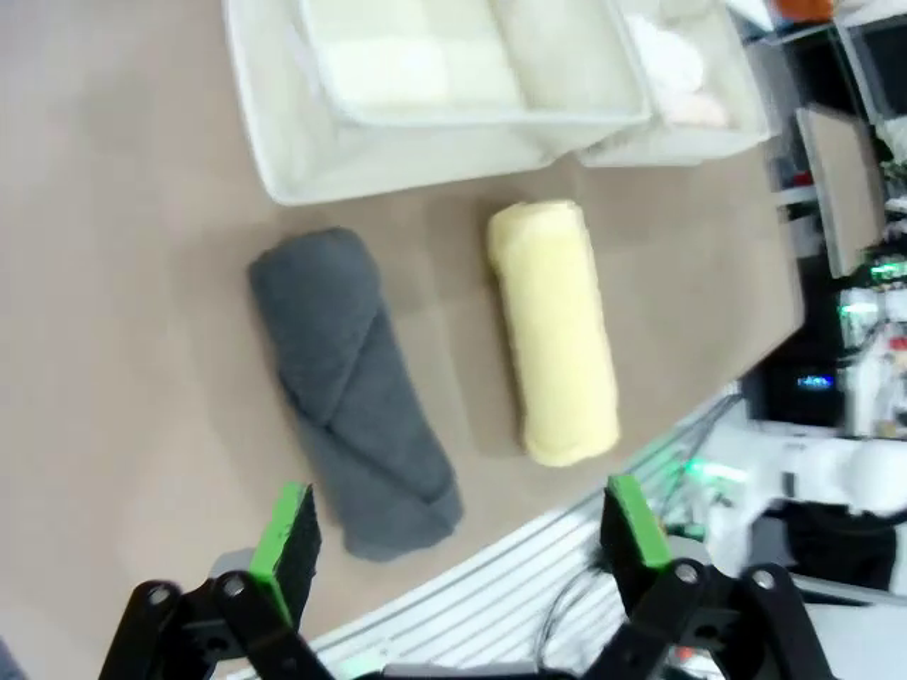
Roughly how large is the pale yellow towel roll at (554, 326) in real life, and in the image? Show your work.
Physical size: about 20.5 cm
Edges: (532, 204), (579, 459)
Size in pixels = sqrt((579 - 532)^2 + (459 - 204)^2) = 259 px
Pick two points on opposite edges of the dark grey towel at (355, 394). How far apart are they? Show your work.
Physical size: about 7.1 cm
Edges: (298, 416), (407, 375)
Size in pixels = sqrt((407 - 298)^2 + (416 - 375)^2) = 116 px
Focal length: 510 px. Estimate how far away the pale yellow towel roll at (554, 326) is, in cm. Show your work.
Depth = focal length * physical size / size in pixels = 510 * 20.5 / 259 = 40.4 cm
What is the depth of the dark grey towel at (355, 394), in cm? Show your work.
Depth = focal length * physical size / size in pixels = 510 * 7.1 / 116 = 31.2 cm
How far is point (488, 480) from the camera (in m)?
0.423
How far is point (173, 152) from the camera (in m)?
0.295
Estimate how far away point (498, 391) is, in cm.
43.1
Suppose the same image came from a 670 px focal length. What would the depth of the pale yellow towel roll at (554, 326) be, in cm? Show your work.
Depth = focal length * physical size / size in pixels = 670 * 20.5 / 259 = 53.0 cm
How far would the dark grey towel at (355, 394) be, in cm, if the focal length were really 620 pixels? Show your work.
Depth = focal length * physical size / size in pixels = 620 * 7.1 / 116 = 37.9 cm
